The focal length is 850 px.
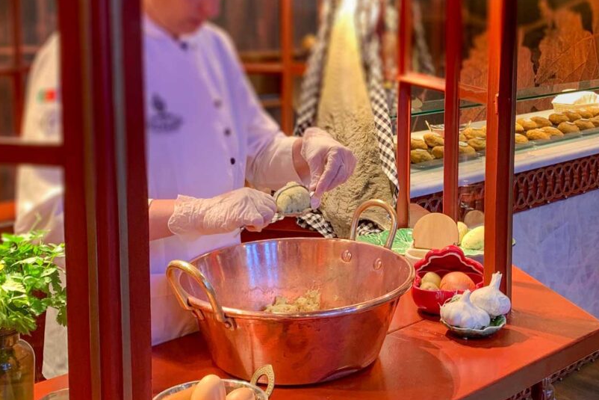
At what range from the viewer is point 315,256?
1.64 metres

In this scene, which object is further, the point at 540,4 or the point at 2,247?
the point at 540,4

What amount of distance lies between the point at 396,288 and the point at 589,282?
2292 millimetres

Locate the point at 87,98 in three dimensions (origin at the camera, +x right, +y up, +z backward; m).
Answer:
(-0.24, 0.11, -0.96)

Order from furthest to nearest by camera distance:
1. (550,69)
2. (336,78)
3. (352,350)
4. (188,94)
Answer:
(550,69) > (352,350) > (336,78) > (188,94)

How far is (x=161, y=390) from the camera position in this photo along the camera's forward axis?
4.68 feet

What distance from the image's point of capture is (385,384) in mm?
1467

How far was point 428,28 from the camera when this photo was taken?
1351 mm

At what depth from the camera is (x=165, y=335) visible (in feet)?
5.32

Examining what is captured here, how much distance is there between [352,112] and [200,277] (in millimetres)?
343

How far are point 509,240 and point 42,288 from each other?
37.6 inches

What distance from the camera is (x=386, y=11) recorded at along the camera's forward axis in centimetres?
123

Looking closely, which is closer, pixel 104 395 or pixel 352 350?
pixel 104 395

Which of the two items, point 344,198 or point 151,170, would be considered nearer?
point 151,170

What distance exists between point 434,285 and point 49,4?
1.08m

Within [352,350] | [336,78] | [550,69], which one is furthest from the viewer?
[550,69]

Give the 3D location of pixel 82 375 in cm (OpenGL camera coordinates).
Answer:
(-29, -23, -114)

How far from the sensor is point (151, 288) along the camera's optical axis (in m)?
1.52

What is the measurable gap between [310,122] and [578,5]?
0.74 metres

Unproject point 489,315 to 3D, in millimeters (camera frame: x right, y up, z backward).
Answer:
(375, -227, -1672)

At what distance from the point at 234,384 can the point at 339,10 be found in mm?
589

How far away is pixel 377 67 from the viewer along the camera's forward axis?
125 centimetres

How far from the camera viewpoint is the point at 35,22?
94 centimetres
